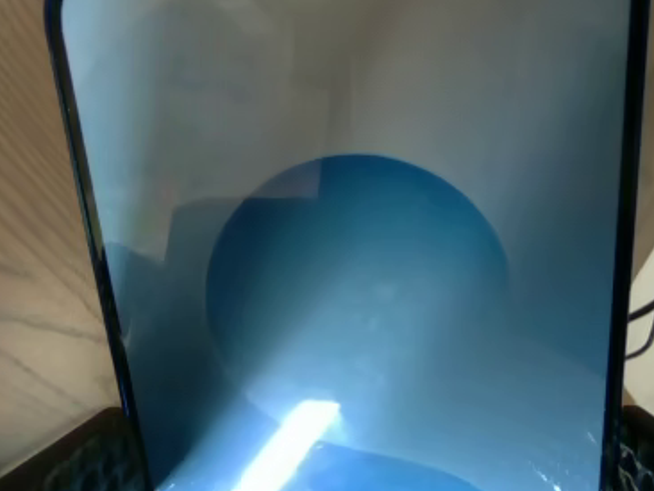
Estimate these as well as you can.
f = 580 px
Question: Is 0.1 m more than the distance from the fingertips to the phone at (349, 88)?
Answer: Yes

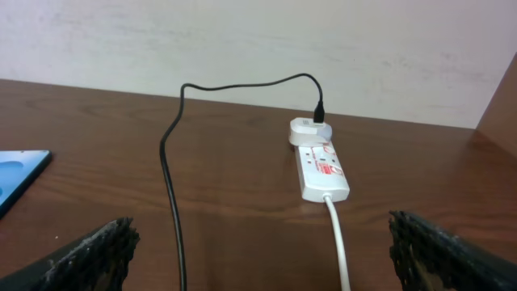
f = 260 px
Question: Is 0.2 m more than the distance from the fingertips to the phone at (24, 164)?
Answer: No

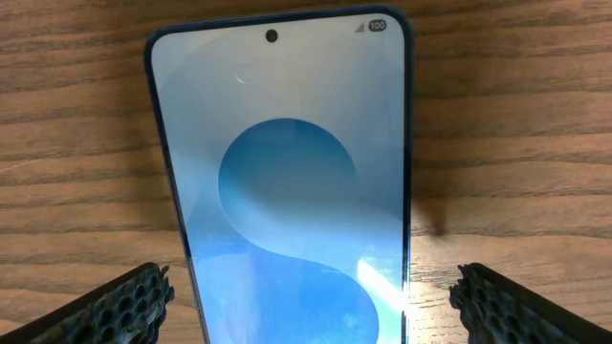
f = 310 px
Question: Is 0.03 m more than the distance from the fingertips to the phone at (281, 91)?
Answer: No

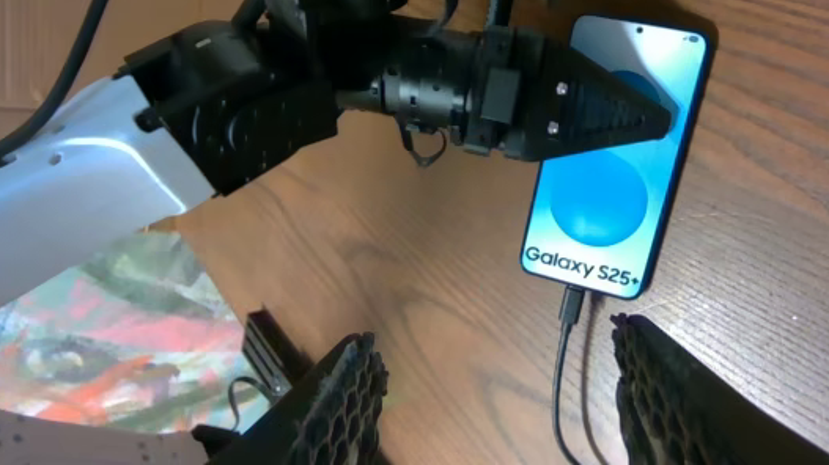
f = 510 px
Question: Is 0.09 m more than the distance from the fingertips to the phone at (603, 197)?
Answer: No

